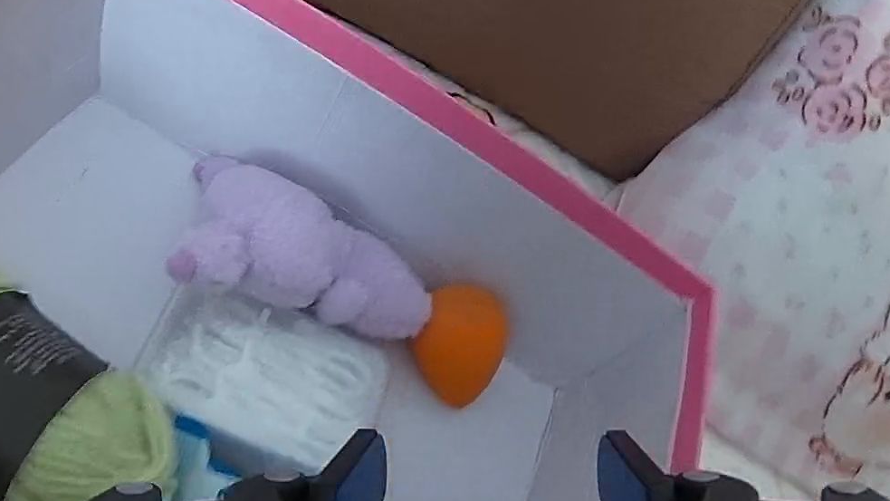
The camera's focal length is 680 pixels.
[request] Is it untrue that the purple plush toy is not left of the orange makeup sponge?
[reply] yes
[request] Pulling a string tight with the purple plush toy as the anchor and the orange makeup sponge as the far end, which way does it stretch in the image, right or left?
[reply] right
